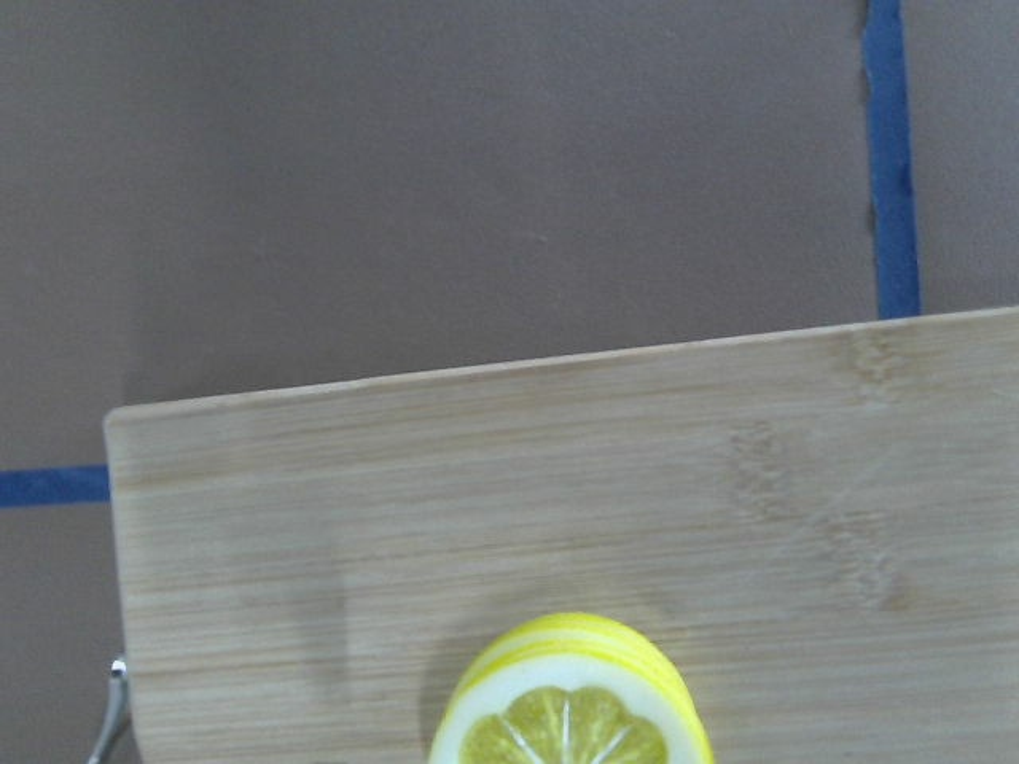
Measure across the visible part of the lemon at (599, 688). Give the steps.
True size: about 5.0 cm
Endpoints: (456, 688), (685, 688)
Apparent size = 685 - 456 = 229 px
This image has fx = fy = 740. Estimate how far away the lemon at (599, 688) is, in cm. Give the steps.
Distance from the camera = focal length * true size / apparent size = 740 * 5.0 / 229 = 16.2 cm
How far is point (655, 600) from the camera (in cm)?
17.1
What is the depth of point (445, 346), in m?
0.194
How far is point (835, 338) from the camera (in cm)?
16.9
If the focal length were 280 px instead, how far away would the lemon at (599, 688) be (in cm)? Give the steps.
Distance from the camera = focal length * true size / apparent size = 280 * 5.0 / 229 = 6.1 cm
